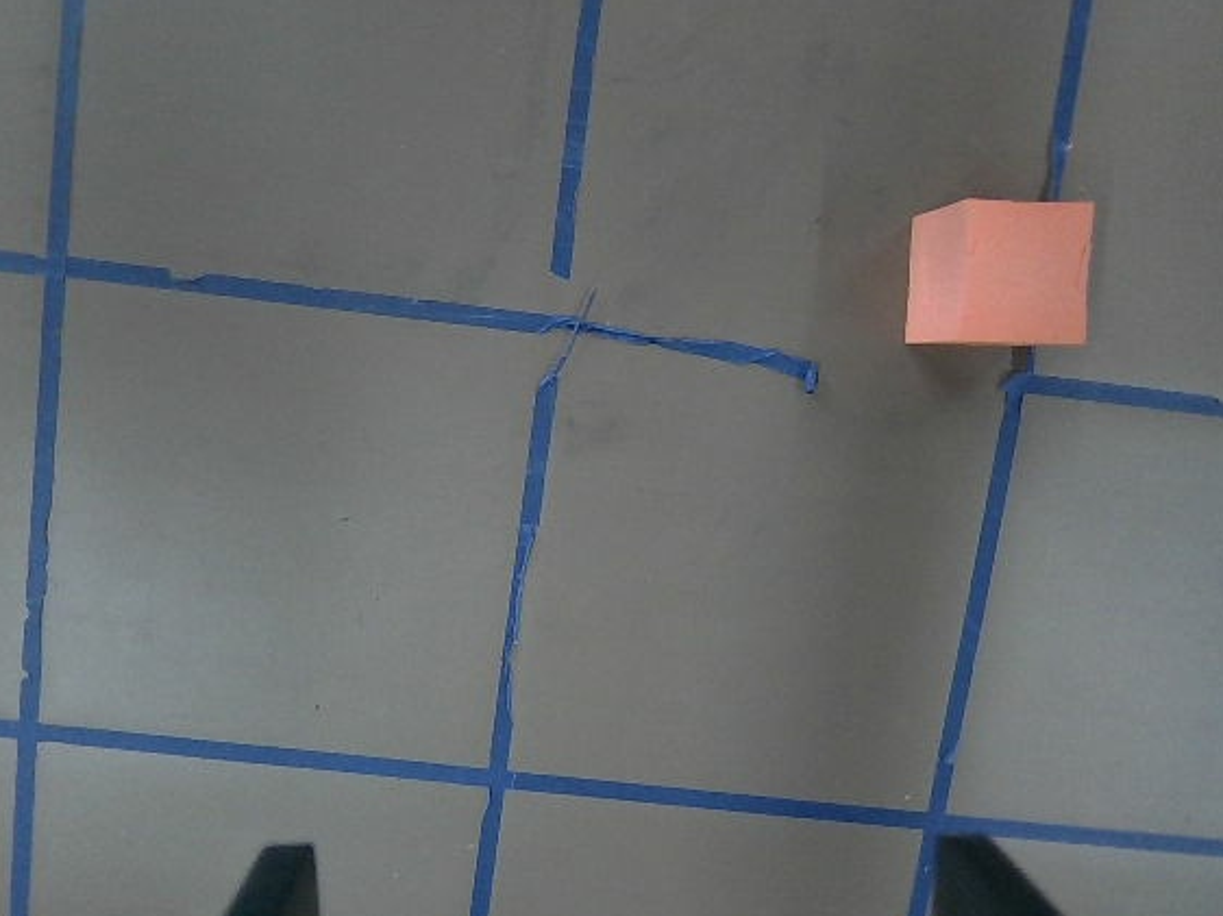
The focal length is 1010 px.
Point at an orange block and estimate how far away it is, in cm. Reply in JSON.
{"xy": [1002, 273], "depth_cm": 44.3}
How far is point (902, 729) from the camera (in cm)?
53.2
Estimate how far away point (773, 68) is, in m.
0.485
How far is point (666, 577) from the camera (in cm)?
51.7
